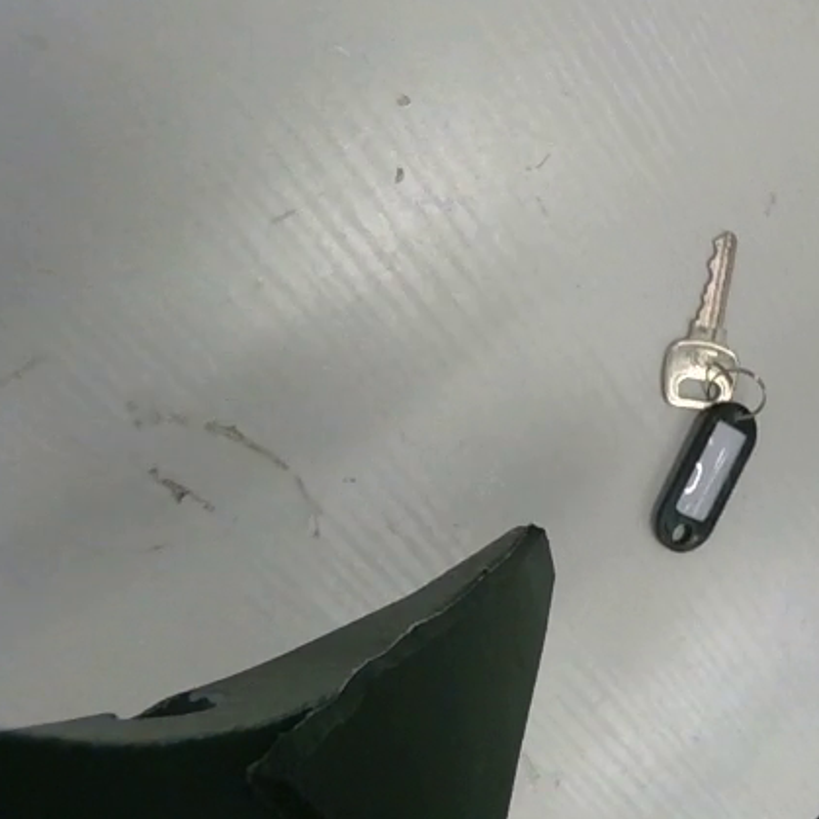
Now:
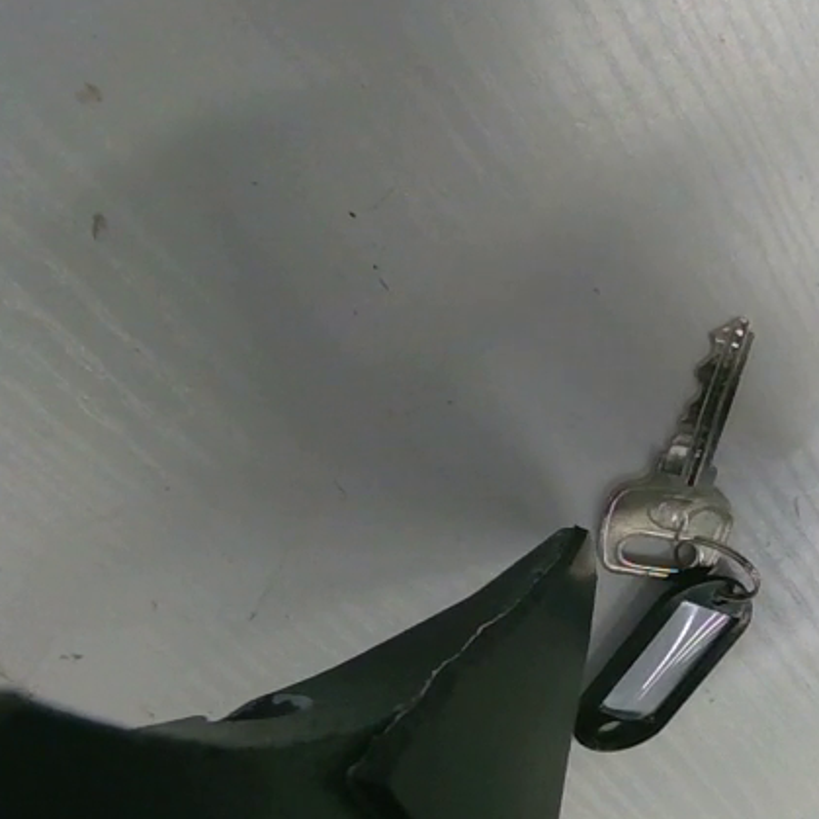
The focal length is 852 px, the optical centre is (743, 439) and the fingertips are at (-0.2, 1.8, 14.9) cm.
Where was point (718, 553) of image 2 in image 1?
[733, 381]
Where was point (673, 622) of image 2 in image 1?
[713, 441]
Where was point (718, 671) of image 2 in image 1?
[740, 485]
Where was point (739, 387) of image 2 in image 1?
[731, 276]
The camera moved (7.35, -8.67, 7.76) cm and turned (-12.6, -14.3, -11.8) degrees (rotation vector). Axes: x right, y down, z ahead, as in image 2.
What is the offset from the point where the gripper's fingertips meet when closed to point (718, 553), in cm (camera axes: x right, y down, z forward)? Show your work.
In image 1: (733, 381)
Lens distortion: small
Corrected for the turn = (733, 381) rotated by (12.6, 14.3, 11.8) degrees = (987, 204)
Shift in y = 204 − 553 = -349 px
Pixels from centre = 204 − 439 = -235 px
Depth = (focal length × move down − pixels from centre × move ahead) ÷ shift = (852 × (-8.67) − (-235) × 7.76) ÷ (-349) = (-7386.84 − (-1823.6)) ÷ (-349) = -5563.24 ÷ (-349) = 15.9 cm
Right of the camera = (x − centre x) × depth ÷ focal length = (718 − 743) × 15.9 ÷ 852 = -0.5 cm
Down from the camera = (y − centre y) × depth ÷ focal length = (553 − 439) × 15.9 ÷ 852 = 2.1 cm
Offset = (right, down, depth) − fingertips = (-0.5, 2.1, 15.9) − (-0.2, 1.8, 14.9) = (-0.3, 0.3, 1.0) cm
Would the fingertips close on that exact spot? maybe
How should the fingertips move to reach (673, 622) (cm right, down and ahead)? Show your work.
In image 1: (713, 441)
Lens distortion: small
Corrected for the turn = (713, 441) rotated by (12.6, 14.3, 11.8) degrees = (950, 265)
Shift in y = 265 − 622 = -357 px
Pixels from centre = 265 − 439 = -174 px
Depth = (focal length × move down − pixels from centre × move ahead) ÷ shift = (852 × (-8.67) − (-174) × 7.76) ÷ (-357) = (-7386.84 − (-1350.24)) ÷ (-357) = -6036.6 ÷ (-357) = 16.9 cm
Right of the camera = (x − centre x) × depth ÷ focal length = (673 − 743) × 16.9 ÷ 852 = -1.4 cm
Down from the camera = (y − centre y) × depth ÷ focal length = (622 − 439) × 16.9 ÷ 852 = 3.6 cm
Offset = (right, down, depth) − fingertips = (-1.4, 3.6, 16.9) − (-0.2, 1.8, 14.9) = (-1.2, 1.8, 2.0) cm
Would the fingertips close on that exact spot? no
